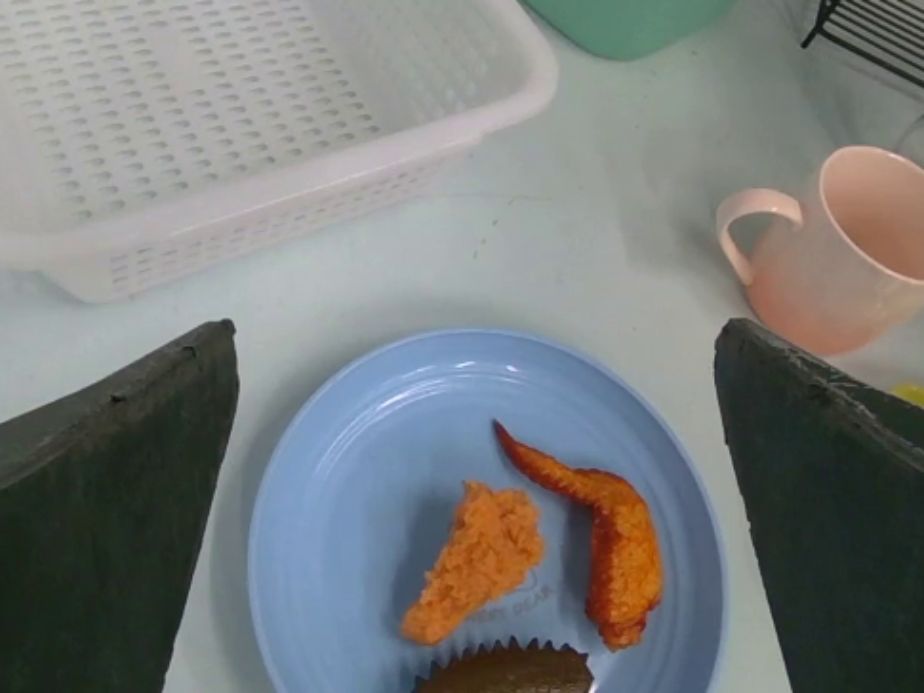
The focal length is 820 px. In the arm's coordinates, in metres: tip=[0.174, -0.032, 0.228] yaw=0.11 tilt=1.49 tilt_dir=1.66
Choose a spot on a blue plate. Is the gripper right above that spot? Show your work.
Blue plate: at (391, 436)
Spot straight below the gripper: (351, 600)
Gap right in the image ≈ 0.012 m
Gap up in the image ≈ 0.069 m
Image right, in the arm's axes = (cos(yaw), sin(yaw)) = (cos(0.11), sin(0.11)) = (0.994, 0.110)
Image up, in the arm's axes = (-sin(yaw), cos(yaw)) = (-0.110, 0.994)
Move = gap right · image right + gap up · image up = 0.012 · (0.994, 0.110) + 0.069 · (-0.110, 0.994) = (0.004, 0.070) m
Target = tip + move = (0.174, -0.032) + (0.004, 0.070) = (0.178, 0.038) m
Distance to move = √(0.004² + 0.070²) = 0.070 m
Lined up (within 0.02 m)? 0.070 ≥ 0.02, so no
